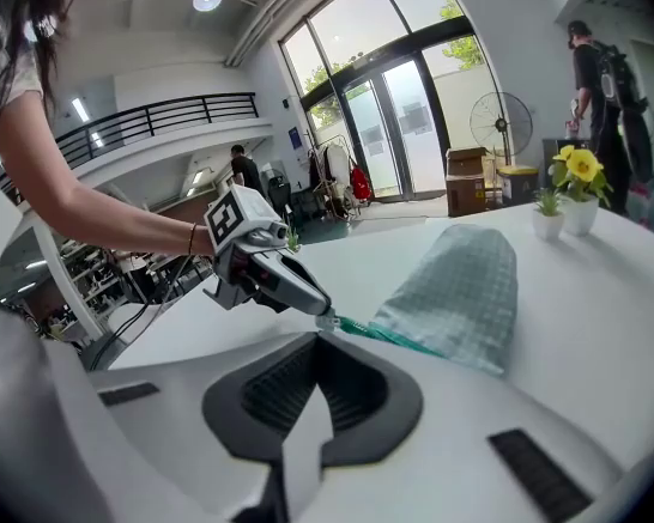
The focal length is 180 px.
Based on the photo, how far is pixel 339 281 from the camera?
34.1 cm

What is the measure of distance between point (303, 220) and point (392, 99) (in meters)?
3.06

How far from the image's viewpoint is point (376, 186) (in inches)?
133.24

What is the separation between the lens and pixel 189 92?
227.5 cm

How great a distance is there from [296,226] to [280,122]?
253.0 cm

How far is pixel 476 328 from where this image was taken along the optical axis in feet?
0.47

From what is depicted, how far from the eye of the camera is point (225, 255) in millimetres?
201

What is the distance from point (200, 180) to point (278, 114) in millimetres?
3316

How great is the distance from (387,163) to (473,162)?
154.3cm

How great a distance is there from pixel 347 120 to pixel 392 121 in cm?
85.4

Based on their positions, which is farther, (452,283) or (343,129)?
(343,129)

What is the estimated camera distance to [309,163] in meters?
3.31

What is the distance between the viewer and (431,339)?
164 millimetres

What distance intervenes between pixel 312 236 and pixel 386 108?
2.61m

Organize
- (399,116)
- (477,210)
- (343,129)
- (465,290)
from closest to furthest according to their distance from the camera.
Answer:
(465,290), (477,210), (399,116), (343,129)

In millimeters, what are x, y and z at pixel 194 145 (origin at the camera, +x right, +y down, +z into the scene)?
(-2639, -2264, 2620)

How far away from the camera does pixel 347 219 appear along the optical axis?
3286mm

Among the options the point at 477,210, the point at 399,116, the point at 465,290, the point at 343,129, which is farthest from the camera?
the point at 343,129

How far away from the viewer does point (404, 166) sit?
2.81 meters

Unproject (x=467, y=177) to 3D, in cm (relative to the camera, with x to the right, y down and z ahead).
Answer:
(173.2, -96.7, 174.8)

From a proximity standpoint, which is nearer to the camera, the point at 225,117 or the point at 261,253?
the point at 261,253

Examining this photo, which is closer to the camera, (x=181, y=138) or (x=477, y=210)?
(x=477, y=210)

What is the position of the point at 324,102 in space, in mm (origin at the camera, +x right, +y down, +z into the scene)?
(-22, -3244, 2875)
